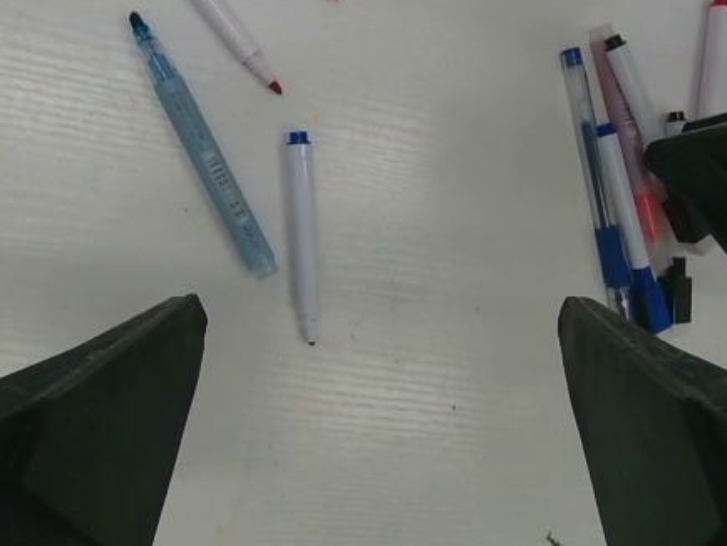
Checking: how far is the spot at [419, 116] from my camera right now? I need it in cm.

Around 27.1 cm.

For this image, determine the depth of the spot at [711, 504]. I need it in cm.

7.8 cm.

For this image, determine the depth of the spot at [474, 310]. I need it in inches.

Approximately 11.4 in.

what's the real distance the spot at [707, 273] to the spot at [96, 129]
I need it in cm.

Around 29.2 cm, point to point.

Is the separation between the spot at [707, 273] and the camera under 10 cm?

nope

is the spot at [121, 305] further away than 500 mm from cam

nope

